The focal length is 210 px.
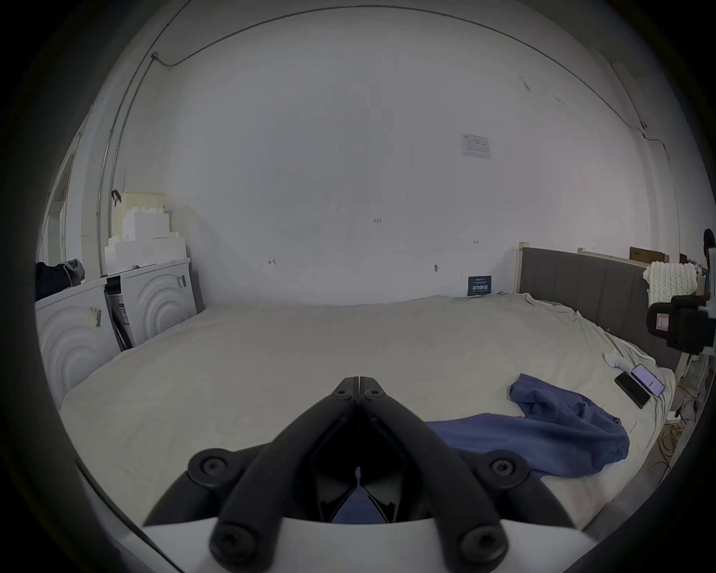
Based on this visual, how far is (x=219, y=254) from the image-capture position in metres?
1.207

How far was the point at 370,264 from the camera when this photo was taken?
47.31 inches

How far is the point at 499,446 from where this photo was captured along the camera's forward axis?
252 mm

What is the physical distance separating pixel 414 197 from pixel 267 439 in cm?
123.9

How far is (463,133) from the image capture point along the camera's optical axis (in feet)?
3.296

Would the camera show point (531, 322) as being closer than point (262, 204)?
Yes

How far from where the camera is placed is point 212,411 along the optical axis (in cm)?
35.6

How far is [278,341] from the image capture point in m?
0.716

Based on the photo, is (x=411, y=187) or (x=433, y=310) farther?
(x=411, y=187)

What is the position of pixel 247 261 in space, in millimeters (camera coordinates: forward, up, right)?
(1213, 162, -703)

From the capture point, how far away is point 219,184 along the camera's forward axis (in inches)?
43.35

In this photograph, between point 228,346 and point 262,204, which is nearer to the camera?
point 228,346

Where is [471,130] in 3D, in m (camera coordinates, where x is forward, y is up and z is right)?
(0.993, 1.019, 0.735)

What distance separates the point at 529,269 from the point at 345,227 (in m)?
1.133

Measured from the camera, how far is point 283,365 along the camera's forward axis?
569 mm

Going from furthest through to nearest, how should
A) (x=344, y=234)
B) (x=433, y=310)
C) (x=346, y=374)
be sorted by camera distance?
(x=344, y=234) > (x=433, y=310) > (x=346, y=374)

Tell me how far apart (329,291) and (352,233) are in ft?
1.189

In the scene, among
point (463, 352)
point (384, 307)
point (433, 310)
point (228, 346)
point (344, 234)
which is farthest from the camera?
point (344, 234)

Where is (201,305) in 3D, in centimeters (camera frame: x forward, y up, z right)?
(128.4, -13.4, -115.9)

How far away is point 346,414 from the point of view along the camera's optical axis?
3.05 inches

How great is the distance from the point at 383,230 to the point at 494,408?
1.012 metres

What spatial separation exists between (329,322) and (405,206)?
0.764 m

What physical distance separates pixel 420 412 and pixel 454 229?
106.8 cm
